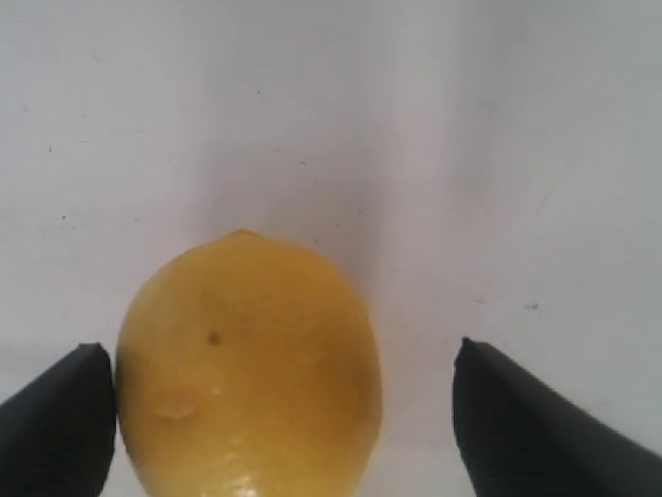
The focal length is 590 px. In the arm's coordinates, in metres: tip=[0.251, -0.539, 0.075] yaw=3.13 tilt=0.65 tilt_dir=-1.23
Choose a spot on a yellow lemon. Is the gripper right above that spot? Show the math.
Yellow lemon: at (249, 386)
Spot straight below the gripper: (284, 384)
Error right in the image ≈ 0.000 m
Error up in the image ≈ 0.000 m
Image right, in the arm's axes = (cos(yaw), sin(yaw)) = (cos(3.13), sin(3.13)) = (-1.000, 0.012)
Image up, in the arm's axes = (-sin(yaw), cos(yaw)) = (-0.012, -1.000)
Move = error right · image right + error up · image up = 0.000 · (-1.000, 0.012) + 0.000 · (-0.012, -1.000) = (0.000, 0.000) m
New position = tip + move = (0.251, -0.539) + (0.000, 0.000) = (0.251, -0.539) m
Distance to move = √(0.000² + 0.000²) = 0.000 m
Lined up (within 0.02 m)? 0.000 < 0.02, so yes
